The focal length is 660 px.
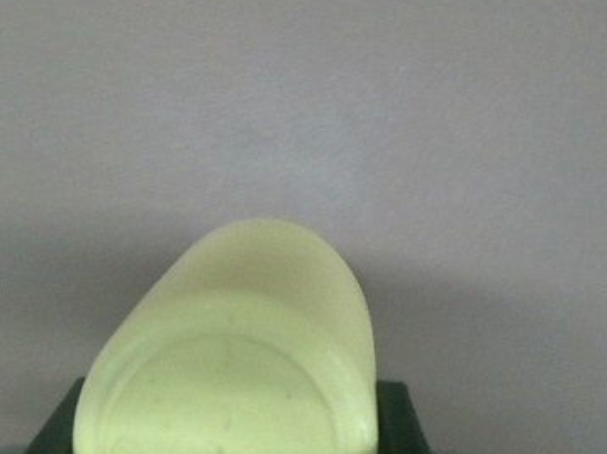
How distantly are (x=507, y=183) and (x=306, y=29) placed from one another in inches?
3.67

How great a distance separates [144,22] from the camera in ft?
0.780

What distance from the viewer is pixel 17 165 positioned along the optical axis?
0.780 feet

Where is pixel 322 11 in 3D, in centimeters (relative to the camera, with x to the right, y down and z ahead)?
(0.7, -8.0, 23.8)

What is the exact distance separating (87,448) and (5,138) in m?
0.154

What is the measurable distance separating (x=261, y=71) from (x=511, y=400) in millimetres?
149

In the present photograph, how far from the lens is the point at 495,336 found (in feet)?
0.790

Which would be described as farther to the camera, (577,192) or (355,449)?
(577,192)

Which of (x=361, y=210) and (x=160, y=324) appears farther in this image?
(x=361, y=210)

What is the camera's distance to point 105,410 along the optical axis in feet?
0.399

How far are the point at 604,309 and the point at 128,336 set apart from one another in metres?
0.184

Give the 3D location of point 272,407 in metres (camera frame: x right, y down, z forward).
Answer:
(-0.006, 0.032, 0.120)

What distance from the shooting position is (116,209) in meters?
0.238

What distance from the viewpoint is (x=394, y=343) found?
0.789 feet

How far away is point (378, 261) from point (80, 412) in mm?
137

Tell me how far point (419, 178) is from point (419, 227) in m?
0.018

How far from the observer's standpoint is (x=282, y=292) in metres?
0.134

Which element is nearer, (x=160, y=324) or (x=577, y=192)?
(x=160, y=324)

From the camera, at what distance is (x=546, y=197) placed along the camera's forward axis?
240 millimetres

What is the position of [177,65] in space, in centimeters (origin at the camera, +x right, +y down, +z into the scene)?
(-4.7, -6.0, 23.8)

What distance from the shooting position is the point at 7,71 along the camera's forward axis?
23.7cm
